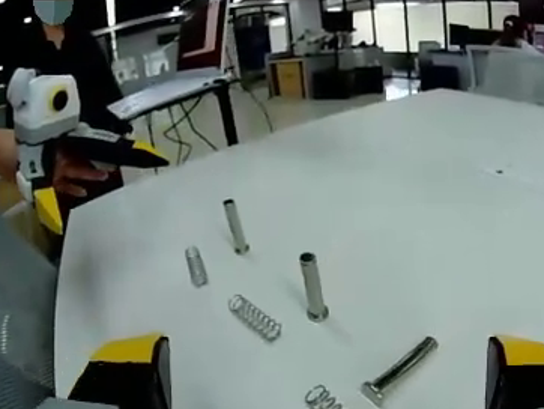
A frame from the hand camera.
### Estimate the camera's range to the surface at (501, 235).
26.5 centimetres.

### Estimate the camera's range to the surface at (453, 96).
90.1 centimetres.

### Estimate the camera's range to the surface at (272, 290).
27.4 centimetres.

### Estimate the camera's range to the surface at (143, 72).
468.3 centimetres.

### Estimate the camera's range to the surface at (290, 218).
38.1 centimetres.

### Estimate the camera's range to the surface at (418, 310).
21.5 centimetres.

